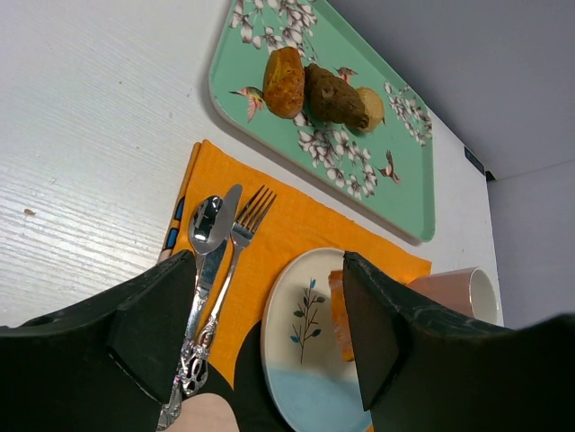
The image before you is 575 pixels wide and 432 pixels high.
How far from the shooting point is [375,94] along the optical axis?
20.65 inches

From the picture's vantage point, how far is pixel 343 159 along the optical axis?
50.1cm

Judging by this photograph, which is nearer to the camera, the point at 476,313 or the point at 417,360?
the point at 417,360

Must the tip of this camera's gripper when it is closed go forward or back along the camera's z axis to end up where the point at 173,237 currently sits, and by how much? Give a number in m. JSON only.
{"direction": "forward", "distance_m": 0.156}

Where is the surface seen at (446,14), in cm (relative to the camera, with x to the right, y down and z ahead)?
(27.9, -34.4, 58.8)

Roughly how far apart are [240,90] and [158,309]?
346 mm

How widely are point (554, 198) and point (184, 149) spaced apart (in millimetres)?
865

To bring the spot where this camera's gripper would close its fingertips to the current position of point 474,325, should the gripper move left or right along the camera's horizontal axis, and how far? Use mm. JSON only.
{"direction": "right", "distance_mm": 45}

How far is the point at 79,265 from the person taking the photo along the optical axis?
0.850 ft

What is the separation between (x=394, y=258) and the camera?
1.699ft

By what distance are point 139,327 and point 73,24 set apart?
32.0 centimetres

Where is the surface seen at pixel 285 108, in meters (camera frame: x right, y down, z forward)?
(0.006, -0.134, 0.425)

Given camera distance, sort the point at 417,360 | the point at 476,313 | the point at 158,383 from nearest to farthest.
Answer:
the point at 417,360 → the point at 158,383 → the point at 476,313

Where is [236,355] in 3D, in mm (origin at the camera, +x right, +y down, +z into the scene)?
(-40, 124, 322)

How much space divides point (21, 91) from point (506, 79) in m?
0.78

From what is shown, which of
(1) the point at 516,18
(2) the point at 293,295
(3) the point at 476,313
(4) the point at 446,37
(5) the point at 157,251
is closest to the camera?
(5) the point at 157,251

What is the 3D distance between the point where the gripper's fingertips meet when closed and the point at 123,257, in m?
0.18

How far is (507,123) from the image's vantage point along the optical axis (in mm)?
768

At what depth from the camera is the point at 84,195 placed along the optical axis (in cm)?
27.3

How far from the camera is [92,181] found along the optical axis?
27.9 cm

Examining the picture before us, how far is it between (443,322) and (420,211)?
1.902 ft

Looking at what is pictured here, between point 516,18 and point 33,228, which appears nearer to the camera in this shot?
point 33,228

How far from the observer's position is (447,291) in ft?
1.45

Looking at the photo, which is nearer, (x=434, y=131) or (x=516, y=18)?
(x=516, y=18)

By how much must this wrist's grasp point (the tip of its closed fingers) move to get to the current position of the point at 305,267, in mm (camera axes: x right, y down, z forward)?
(33, 37, 244)

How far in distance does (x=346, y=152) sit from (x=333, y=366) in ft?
0.94

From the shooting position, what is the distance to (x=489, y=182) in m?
0.94
